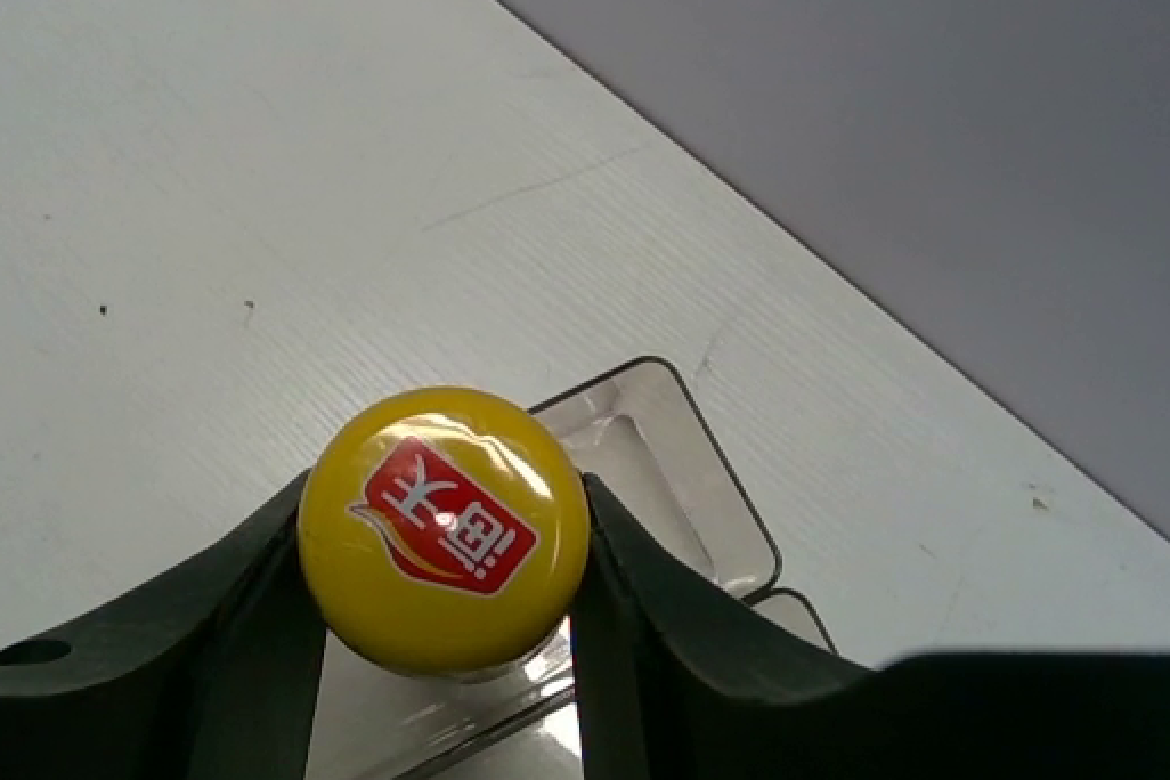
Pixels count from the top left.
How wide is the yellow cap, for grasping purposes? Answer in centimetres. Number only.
3.5
